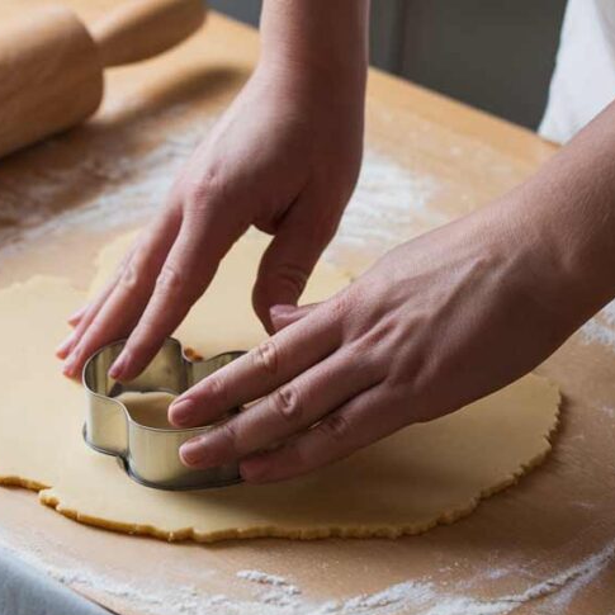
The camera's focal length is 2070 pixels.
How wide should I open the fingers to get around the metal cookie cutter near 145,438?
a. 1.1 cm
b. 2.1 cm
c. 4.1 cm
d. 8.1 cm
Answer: d
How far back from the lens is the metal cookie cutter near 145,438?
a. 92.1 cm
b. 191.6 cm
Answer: a
